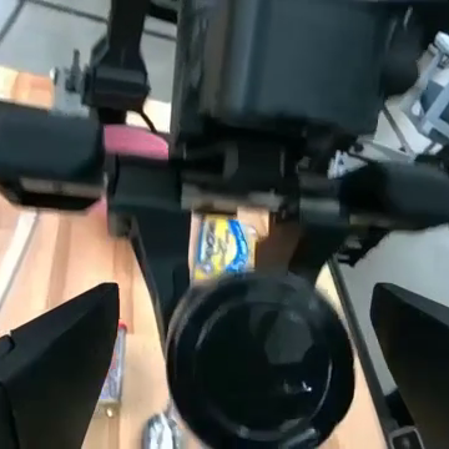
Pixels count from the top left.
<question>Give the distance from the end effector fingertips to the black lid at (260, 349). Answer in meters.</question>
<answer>About 0.022 meters straight-line.</answer>
